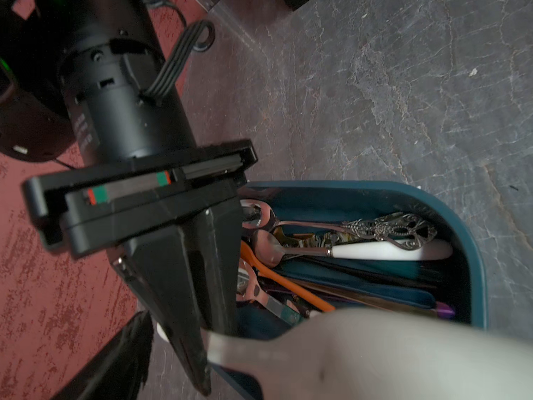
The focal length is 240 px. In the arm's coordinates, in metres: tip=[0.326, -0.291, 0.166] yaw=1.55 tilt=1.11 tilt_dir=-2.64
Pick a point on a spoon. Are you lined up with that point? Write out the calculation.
Spoon: at (373, 250)
Where the gripper would land if lowered straight down: (371, 311)
Error right in the image ≈ 0.015 m
Error up in the image ≈ 0.040 m
Image right, in the arm's axes = (cos(yaw), sin(yaw)) = (cos(1.55), sin(1.55)) = (0.021, 1.000)
Image up, in the arm's axes = (-sin(yaw), cos(yaw)) = (-1.000, 0.021)
Move = error right · image right + error up · image up = 0.015 · (0.021, 1.000) + 0.040 · (-1.000, 0.021) = (-0.040, 0.016) m
New position = tip + move = (0.326, -0.291) + (-0.040, 0.016) = (0.286, -0.275) m
Length of the move = √((-0.040)² + 0.016²) = 0.043 m
Lined up (within 0.02 m)? 0.043 ≥ 0.02, so no
